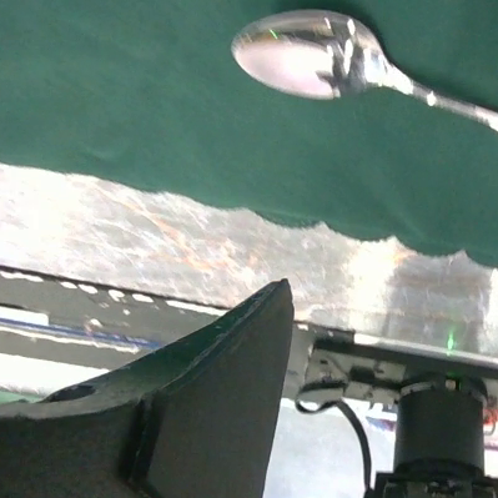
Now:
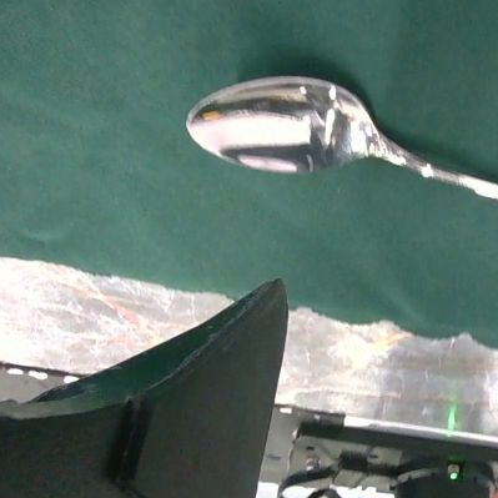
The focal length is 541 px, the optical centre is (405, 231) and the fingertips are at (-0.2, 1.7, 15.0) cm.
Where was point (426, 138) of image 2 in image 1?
[429, 68]
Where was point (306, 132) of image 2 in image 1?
[329, 62]
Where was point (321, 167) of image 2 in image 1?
[340, 94]
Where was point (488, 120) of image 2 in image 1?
[481, 52]
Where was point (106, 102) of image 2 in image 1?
[161, 33]
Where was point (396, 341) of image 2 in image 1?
[401, 259]
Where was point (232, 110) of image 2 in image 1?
[269, 40]
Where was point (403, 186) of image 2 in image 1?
[410, 112]
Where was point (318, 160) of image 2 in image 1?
[339, 87]
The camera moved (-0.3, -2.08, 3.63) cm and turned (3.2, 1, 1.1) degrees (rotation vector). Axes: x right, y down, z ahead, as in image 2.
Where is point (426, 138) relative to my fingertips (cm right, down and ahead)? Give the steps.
Match in image 1: (429, 68)
Lens distortion: small
Corrected for the turn = (429, 68) rotated by (-3.2, -1, -1.1) degrees = (416, 100)
Shift in y = 100 - 138 = -38 px
Pixels from centre = 100 - 231 = -131 px
Depth = (focal length * move down - pixels from centre * move ahead) / shift = (541 * (-2.08) - (-131) * 3.63) / (-38) = (-1125.28 - (-475.53)) / (-38) = -649.75 / (-38) = 17.1 cm
Right of the camera = (x - centre x) * depth / focal length = (426 - 405) * 17.1 / 541 = 0.7 cm
Down from the camera = (y - centre y) * depth / focal length = (138 - 231) * 17.1 / 541 = -2.9 cm
From the fingertips = (right, down, depth) - fingertips = (0.7, -2.9, 17.1) - (-0.2, 1.7, 15.0) = (0.9, -4.6, 2.1) cm
Between the fingers? no
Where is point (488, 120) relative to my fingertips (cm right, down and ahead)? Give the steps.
Match in image 1: (481, 52)
Lens distortion: small
Corrected for the turn = (481, 52) rotated by (-3.2, -1, -1.1) degrees = (467, 84)
Shift in y = 84 - 120 = -36 px
Pixels from centre = 84 - 231 = -147 px
Depth = (focal length * move down - pixels from centre * move ahead) / shift = (541 * (-2.08) - (-147) * 3.63) / (-36) = (-1125.28 - (-533.61)) / (-36) = -591.67 / (-36) = 16.4 cm
Right of the camera = (x - centre x) * depth / focal length = (488 - 405) * 16.4 / 541 = 2.5 cm
Down from the camera = (y - centre y) * depth / focal length = (120 - 231) * 16.4 / 541 = -3.4 cm
From the fingertips = (right, down, depth) - fingertips = (2.5, -3.4, 16.4) - (-0.2, 1.7, 15.0) = (2.7, -5.1, 1.4) cm
Between the fingers? no
